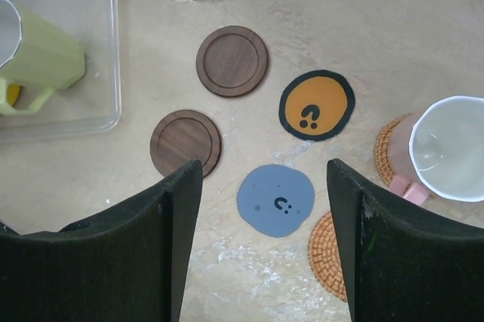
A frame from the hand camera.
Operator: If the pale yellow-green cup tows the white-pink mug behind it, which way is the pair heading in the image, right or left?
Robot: Left.
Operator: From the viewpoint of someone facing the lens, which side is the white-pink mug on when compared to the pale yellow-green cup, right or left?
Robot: Left.
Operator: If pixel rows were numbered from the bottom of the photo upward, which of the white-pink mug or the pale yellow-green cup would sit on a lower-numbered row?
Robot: The white-pink mug.
